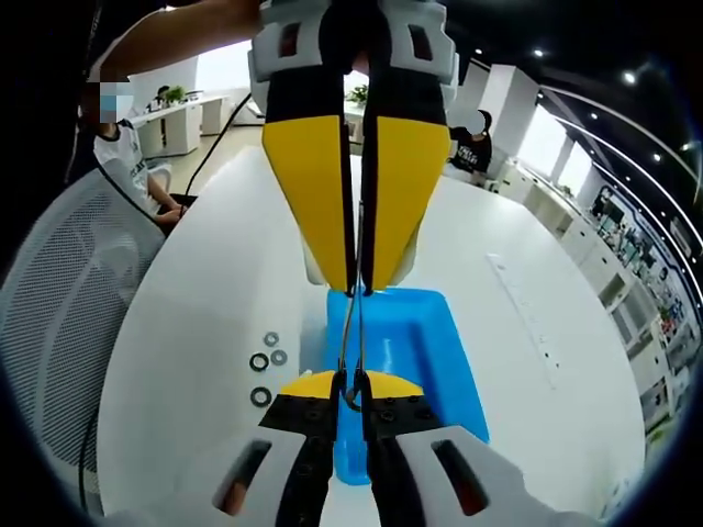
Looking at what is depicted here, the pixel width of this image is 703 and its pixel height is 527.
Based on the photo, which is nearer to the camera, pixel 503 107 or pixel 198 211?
pixel 198 211

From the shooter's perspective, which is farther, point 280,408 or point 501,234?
point 501,234

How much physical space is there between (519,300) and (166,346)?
1.697 ft

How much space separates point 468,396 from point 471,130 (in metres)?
2.141

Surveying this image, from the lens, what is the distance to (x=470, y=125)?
5.089 ft

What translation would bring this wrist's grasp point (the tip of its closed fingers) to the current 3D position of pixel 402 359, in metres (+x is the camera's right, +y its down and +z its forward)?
(0.047, 0.032, 0.100)

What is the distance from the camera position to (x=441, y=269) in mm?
350

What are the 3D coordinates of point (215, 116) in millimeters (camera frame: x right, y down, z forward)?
(-2181, -2415, 2612)

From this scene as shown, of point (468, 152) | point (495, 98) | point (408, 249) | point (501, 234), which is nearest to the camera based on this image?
point (408, 249)

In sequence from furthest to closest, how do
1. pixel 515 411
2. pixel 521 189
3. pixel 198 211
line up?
pixel 521 189, pixel 198 211, pixel 515 411

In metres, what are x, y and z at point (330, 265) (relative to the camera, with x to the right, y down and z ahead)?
(-0.006, -0.001, 0.061)

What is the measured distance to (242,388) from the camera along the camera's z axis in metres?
0.170

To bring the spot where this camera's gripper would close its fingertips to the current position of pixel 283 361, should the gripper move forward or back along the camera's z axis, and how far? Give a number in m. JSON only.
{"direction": "forward", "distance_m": 0.074}

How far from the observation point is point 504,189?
8.602 feet

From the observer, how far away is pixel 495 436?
0.552 ft

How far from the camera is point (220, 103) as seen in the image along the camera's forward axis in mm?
2473

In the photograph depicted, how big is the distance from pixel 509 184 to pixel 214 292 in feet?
11.464

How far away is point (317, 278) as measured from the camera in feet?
0.204

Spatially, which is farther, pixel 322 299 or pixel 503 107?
pixel 503 107

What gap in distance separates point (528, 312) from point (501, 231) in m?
0.289

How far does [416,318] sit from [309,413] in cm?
20.4

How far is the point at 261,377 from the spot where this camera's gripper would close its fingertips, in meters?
0.110

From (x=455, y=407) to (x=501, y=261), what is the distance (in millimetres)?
356

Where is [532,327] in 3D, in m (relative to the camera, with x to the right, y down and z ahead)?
(0.301, 0.099, 0.298)

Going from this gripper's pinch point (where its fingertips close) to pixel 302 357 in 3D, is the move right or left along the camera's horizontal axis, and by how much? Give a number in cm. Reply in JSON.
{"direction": "left", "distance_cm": 5.3}

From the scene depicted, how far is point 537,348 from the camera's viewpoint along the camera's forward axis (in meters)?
0.268

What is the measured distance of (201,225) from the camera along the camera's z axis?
0.306 meters
